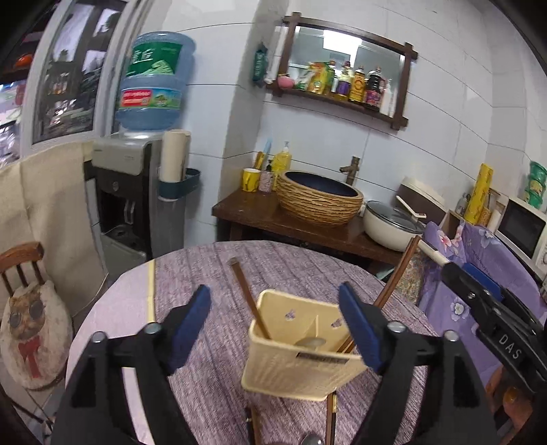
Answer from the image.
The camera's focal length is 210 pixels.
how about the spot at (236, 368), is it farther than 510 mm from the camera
No.

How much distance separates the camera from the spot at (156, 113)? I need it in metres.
Approx. 0.545 m.

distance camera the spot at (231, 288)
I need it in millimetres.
Approx. 423 mm.

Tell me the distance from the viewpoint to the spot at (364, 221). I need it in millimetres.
Approx. 805 mm.

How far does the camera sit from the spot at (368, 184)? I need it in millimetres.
Approx. 1064 mm.

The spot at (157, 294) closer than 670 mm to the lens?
Yes.

